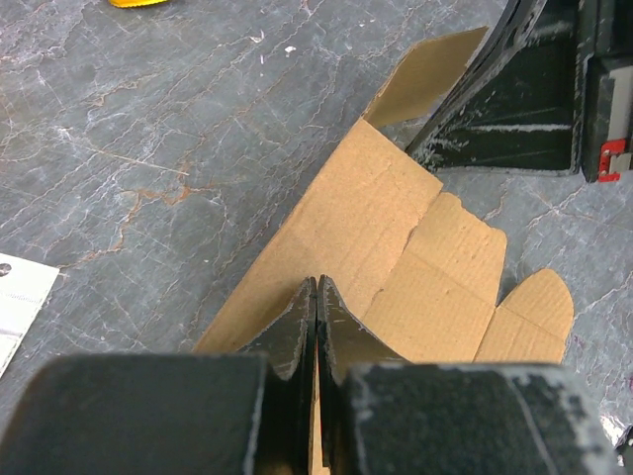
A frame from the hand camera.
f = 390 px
Q1. Please tell me the depth of point (531, 377) as seen from the camera. Measure in centimetres.
A1. Roughly 3.3 centimeters.

Q2. Which is farther from the spot the photo was taken from, point (392, 321) or point (337, 202)?
A2. Point (392, 321) is further.

Q3. I need to know which is nearer the camera, point (347, 226) or point (39, 104).
A3. Should be point (347, 226).

Q4. What distance is point (605, 179) from the camera at? Measure in centimetres.
A4. It's 16.0 centimeters away.

Q5. Please report the distance between the lens and point (202, 127). Measure in centimetres.
A5. The camera is 25.5 centimeters from point (202, 127).

